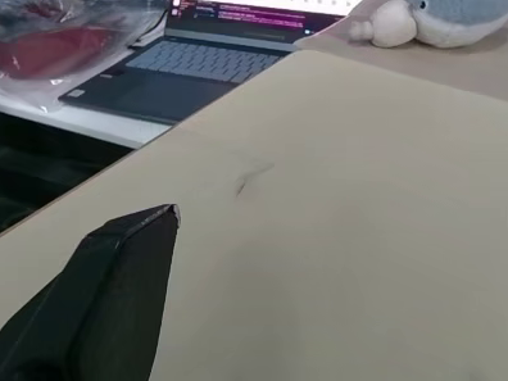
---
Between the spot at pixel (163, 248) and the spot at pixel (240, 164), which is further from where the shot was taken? spot at pixel (240, 164)
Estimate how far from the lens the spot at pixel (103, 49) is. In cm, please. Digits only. 61.9
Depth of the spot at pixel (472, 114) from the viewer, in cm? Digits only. 29.5
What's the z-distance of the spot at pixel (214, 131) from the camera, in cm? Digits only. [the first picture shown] 28.4
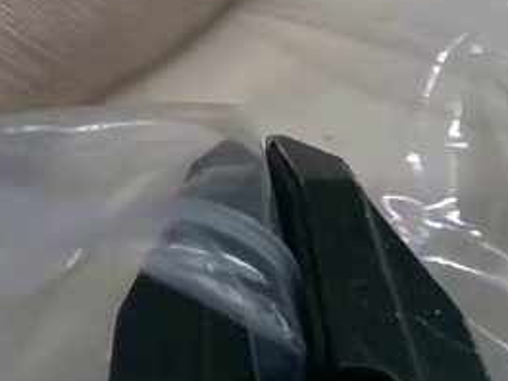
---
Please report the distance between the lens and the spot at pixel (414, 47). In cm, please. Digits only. 11.6
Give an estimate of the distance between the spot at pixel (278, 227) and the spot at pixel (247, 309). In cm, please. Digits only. 1.2
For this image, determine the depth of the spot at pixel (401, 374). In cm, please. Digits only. 6.3
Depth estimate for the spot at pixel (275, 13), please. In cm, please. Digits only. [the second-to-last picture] 66.8
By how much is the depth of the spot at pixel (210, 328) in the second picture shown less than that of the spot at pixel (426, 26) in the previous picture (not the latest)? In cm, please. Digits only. 28.6
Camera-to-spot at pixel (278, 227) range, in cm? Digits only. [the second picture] 7.8
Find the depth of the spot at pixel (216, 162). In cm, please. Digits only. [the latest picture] 8.5
